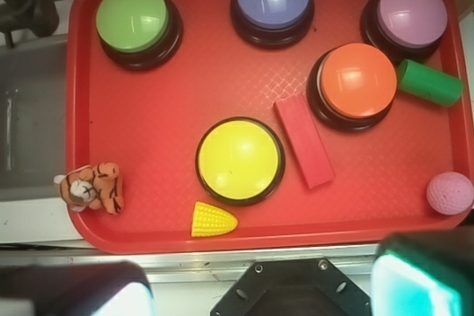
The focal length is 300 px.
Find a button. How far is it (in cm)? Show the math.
Position in the image: (356, 82)
Edges: (317, 81), (397, 81)
Span in the image = 397 - 317 = 80 px
Real span ≈ 7.2 cm
Distance = focal length * real span / span in the image = 300 * 7.2 / 80 = 27.0 cm
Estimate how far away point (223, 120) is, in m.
0.276
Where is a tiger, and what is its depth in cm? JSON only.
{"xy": [92, 188], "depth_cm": 26.1}
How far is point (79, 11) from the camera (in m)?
0.287
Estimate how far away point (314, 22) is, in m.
0.299
